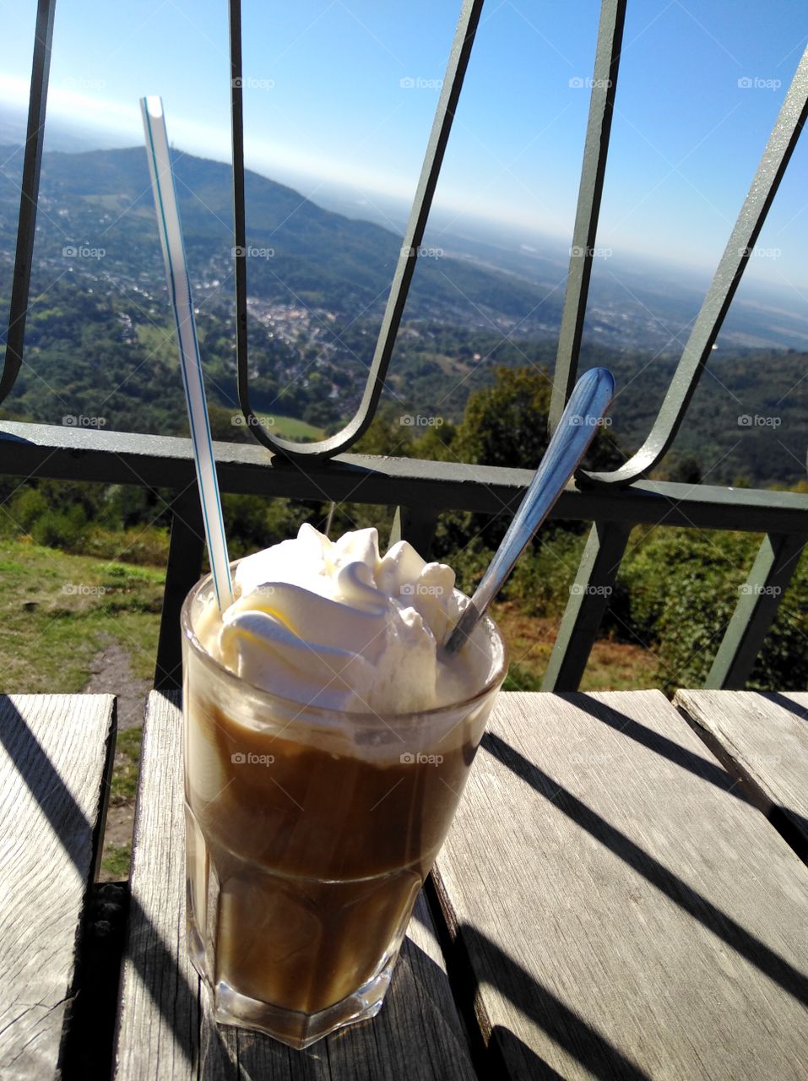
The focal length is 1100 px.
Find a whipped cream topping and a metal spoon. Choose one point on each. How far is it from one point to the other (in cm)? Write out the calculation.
Whipped cream topping: pixel (344, 625), depth ~ 30.5 cm
Metal spoon: pixel (540, 491), depth ~ 31.8 cm
Difference across the image ~ 6.7 cm
Depth difference = 31.8 - 30.5 = 1.3 cm
Straight-line distance = sqrt(difference across the image**2 + depth difference**2) = sqrt(6.7**2 + 1.3**2) = 6.8 cm
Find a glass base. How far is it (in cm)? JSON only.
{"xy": [292, 1019], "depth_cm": 32.5}
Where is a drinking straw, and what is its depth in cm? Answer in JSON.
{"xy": [188, 339], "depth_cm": 30.9}
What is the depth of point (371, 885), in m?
0.32
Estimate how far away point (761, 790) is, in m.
0.48
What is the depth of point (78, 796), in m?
0.39
